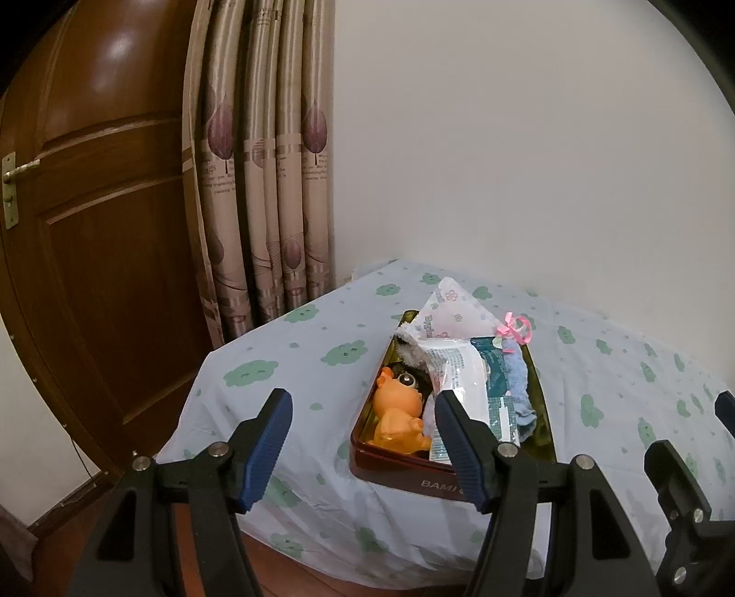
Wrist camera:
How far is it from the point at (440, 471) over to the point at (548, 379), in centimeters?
Around 27.9 centimeters.

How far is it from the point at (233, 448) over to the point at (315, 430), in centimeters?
Around 21.4 centimeters.

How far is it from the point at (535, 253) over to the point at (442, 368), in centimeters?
Around 54.0 centimeters.

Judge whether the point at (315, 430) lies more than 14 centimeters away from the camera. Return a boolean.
true

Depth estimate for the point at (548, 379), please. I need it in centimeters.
The depth is 35.5 centimeters.

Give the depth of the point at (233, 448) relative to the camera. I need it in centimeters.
Approximately 7.2 centimeters.

